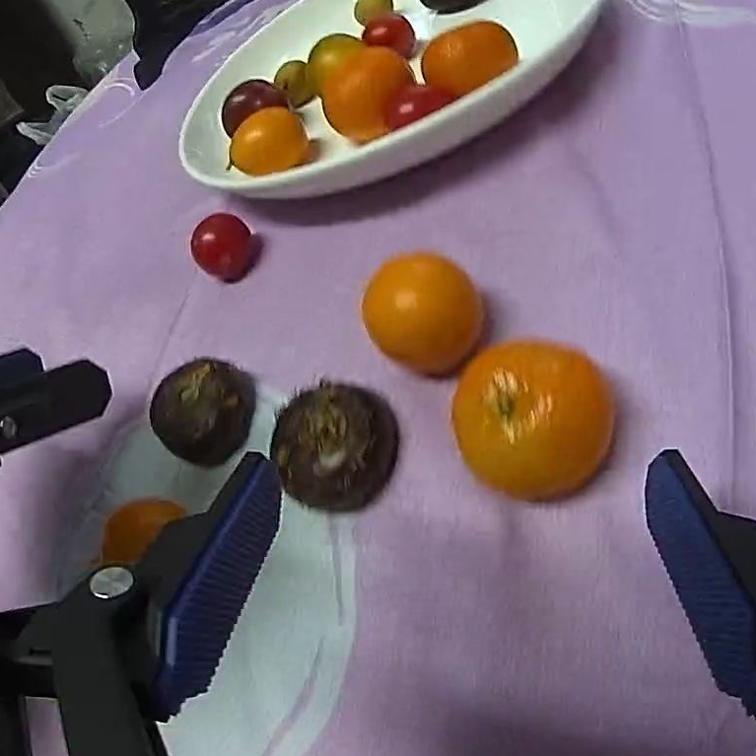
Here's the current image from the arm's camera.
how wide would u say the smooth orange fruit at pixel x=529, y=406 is 42mm
